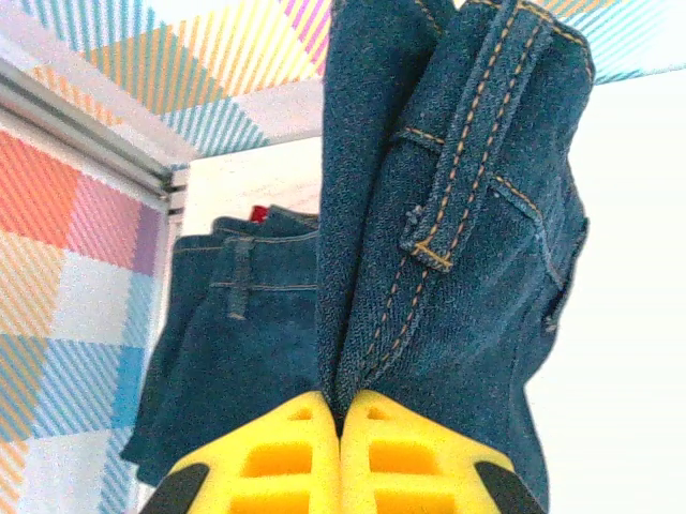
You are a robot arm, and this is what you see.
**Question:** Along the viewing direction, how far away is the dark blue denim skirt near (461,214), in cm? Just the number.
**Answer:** 9.1

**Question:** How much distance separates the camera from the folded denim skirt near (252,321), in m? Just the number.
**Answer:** 0.310

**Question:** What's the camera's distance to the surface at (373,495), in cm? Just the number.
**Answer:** 5.5

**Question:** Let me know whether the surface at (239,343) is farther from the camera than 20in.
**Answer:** no

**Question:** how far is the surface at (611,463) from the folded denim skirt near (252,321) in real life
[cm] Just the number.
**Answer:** 27.0

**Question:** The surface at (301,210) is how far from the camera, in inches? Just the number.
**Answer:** 16.7

